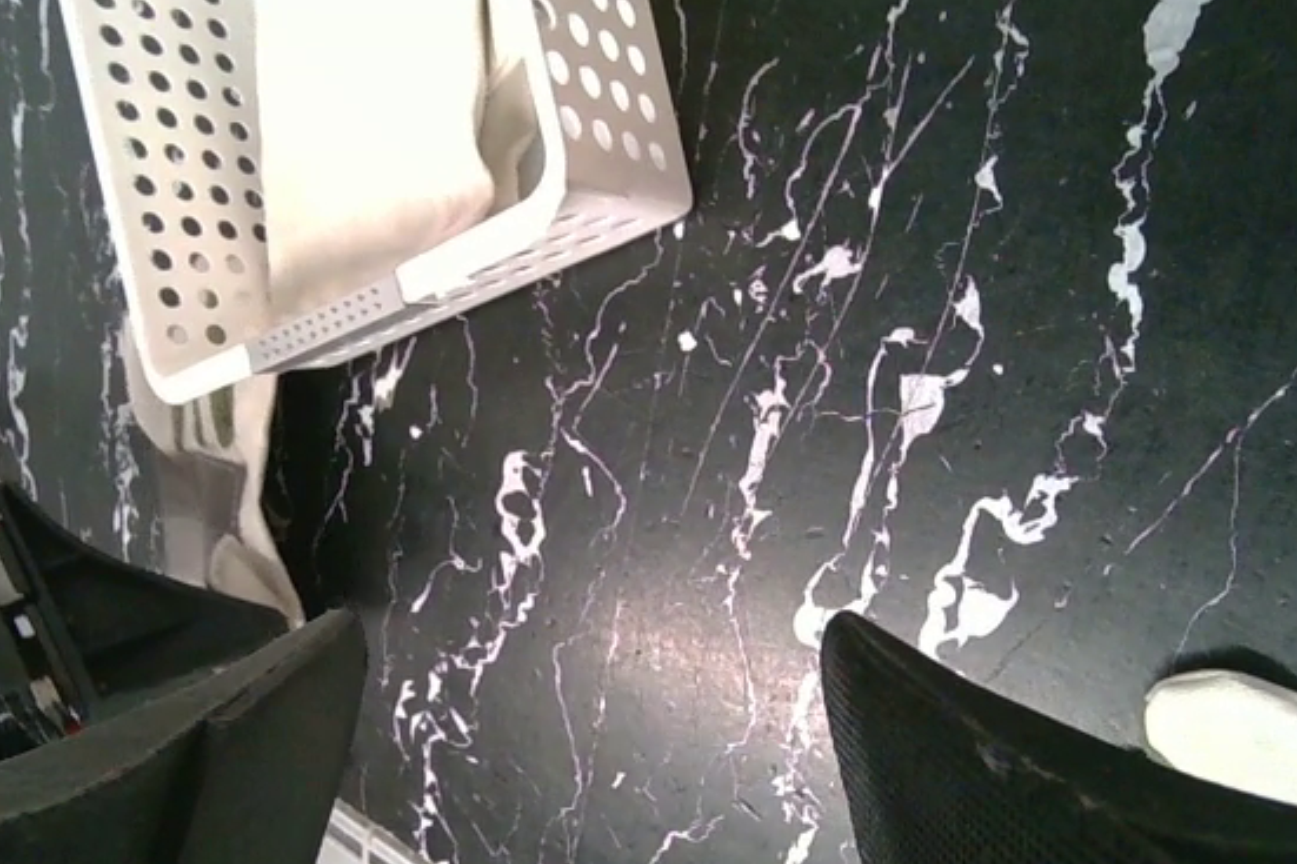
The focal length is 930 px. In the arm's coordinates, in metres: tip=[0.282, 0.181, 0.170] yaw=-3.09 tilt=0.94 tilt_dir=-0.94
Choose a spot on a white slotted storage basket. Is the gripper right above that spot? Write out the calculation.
White slotted storage basket: at (154, 5)
Going straight down, the gripper lands at: (911, 526)
Error right in the picture ≈ -0.290 m
Error up in the picture ≈ 0.193 m
Picture right, in the arm's axes = (cos(yaw), sin(yaw)) = (cos(-3.09), sin(-3.09)) = (-0.999, -0.052)
Picture up, in the arm's axes = (-sin(yaw), cos(yaw)) = (0.052, -0.999)
Move = error right · picture right + error up · picture up = -0.290 · (-0.999, -0.052) + 0.193 · (0.052, -0.999) = (0.300, -0.178) m
Goal = tip + move = (0.282, 0.181) + (0.300, -0.178) = (0.582, 0.003) m
Length of the move = √(0.300² + (-0.178)²) = 0.349 m
Lined up (within 0.02 m)? 0.349 ≥ 0.02, so no
